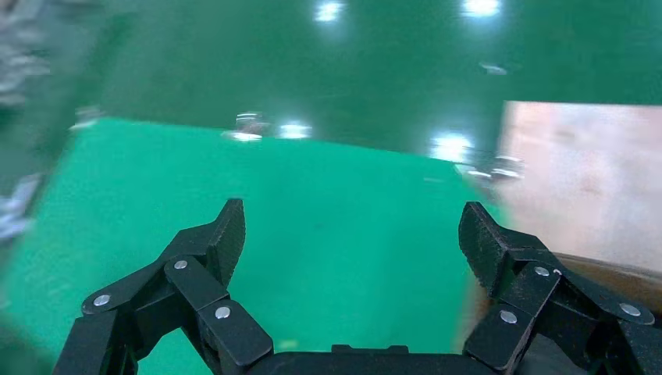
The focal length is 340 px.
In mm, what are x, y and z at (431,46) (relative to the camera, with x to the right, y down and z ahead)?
(177, -261, 611)

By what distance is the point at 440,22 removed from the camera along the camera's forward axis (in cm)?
61.3

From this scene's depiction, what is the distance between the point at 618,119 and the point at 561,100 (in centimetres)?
7.4

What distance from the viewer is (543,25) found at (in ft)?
1.761

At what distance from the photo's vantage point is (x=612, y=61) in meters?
0.484

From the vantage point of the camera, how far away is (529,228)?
18.46 inches

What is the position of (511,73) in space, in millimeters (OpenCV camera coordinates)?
(285, -188, 540)

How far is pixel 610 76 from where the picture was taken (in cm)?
48.0

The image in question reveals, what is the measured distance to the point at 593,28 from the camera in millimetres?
505

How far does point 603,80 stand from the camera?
0.482 metres

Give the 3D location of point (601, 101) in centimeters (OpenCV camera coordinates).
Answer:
(37.9, -12.6, 47.6)

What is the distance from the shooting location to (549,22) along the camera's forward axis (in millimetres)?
535

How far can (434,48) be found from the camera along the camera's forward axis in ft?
1.998
